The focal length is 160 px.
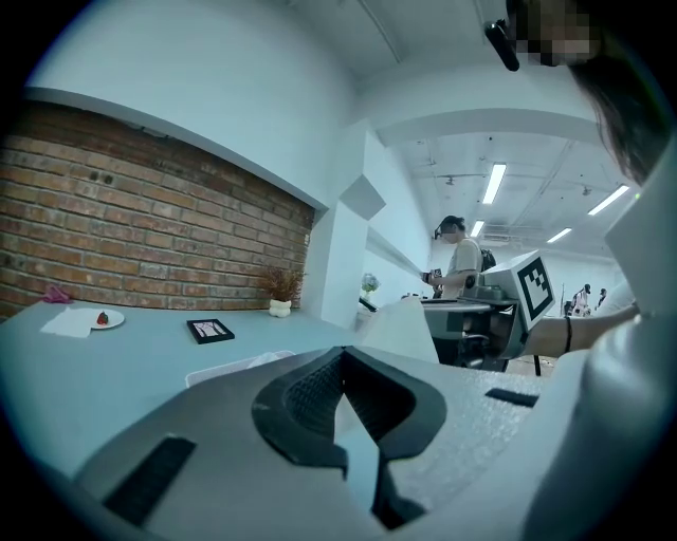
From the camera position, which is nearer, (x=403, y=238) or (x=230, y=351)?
(x=230, y=351)

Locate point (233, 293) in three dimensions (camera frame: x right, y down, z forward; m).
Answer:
(-0.505, 0.113, 0.679)

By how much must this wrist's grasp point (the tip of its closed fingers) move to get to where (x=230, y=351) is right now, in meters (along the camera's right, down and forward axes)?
(-0.298, 0.165, 0.240)

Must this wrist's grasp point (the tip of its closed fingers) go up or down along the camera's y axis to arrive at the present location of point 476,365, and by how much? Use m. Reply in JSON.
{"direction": "down", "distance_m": 0.045}

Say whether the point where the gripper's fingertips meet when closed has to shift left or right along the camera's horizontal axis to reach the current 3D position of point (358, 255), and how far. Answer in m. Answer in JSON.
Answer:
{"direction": "right", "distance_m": 0.131}

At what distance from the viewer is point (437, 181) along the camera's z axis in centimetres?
254.6

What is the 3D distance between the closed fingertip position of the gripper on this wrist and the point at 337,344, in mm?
493

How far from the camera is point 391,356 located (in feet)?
0.278

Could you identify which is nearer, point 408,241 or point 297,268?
point 297,268

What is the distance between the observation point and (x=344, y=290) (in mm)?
1067

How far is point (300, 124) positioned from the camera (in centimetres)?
71.2

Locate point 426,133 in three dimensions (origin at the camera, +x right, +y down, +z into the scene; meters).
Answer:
(0.658, -1.026, 0.897)

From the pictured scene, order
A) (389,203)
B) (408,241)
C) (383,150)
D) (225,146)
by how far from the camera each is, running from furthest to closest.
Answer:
(408,241) → (389,203) → (383,150) → (225,146)

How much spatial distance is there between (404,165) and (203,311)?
3.065m

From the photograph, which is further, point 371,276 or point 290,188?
point 371,276

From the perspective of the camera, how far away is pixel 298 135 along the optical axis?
719 mm

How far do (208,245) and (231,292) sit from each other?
23.7 cm

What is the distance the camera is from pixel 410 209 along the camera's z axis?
255.5cm

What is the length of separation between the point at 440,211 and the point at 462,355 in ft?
14.725

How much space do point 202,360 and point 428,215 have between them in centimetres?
476.7

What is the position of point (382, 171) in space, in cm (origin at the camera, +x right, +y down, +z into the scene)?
(32.4, -73.7, 107.2)

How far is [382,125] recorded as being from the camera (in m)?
0.936

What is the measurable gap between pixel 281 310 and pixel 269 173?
0.654m

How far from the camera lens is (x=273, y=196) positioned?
80.0 cm

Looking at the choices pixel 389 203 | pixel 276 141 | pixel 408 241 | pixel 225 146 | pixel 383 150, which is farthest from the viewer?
pixel 408 241

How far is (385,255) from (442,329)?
7.098 ft

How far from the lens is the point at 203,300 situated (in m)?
0.568
